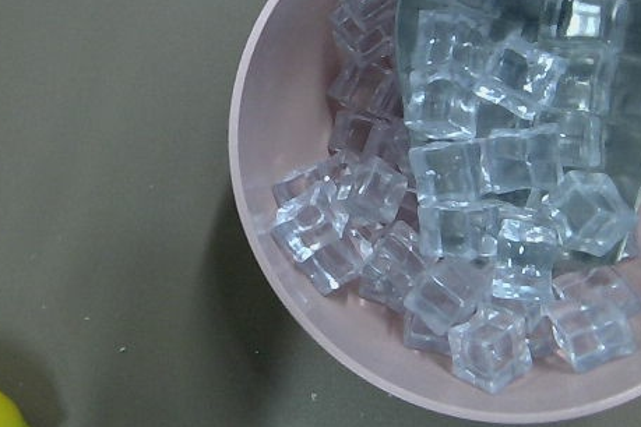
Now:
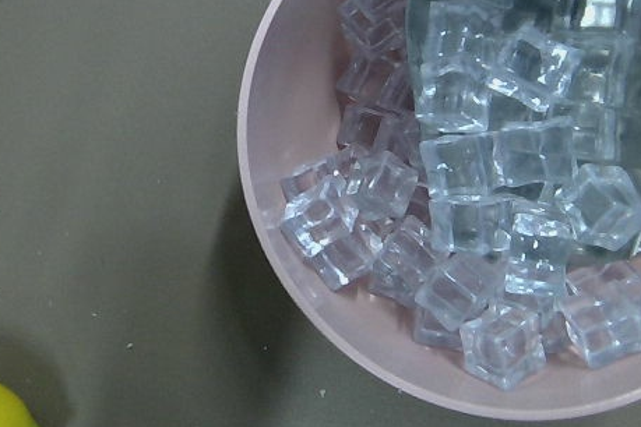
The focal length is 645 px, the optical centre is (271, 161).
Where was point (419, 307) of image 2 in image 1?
[408, 311]
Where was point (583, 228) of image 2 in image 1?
[568, 233]
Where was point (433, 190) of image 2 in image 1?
[422, 196]
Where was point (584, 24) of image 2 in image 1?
[570, 33]
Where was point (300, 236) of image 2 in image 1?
[291, 241]
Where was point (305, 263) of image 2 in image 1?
[296, 267]
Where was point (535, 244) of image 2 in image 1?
[521, 250]
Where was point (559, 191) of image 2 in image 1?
[545, 198]
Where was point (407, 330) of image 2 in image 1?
[396, 334]
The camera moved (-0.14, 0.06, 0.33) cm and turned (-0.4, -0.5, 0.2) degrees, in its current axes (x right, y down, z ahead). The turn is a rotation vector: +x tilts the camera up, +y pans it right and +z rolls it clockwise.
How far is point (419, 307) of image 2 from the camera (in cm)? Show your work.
Match in image 1: (408, 311)
Lens distortion: small
Without the rotation = (408, 311) rotated by (0.4, 0.5, -0.2) degrees = (414, 306)
Parallax in x = 414 − 419 = -5 px, too small to triangulate
Depth ≈ 26.6 cm
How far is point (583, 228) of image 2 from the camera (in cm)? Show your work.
Match in image 1: (568, 233)
Lens distortion: small
Without the rotation = (568, 233) rotated by (0.4, 0.5, -0.2) degrees = (575, 228)
Parallax in x = 575 − 583 = -8 px, too small to triangulate
Depth ≈ 23.6 cm
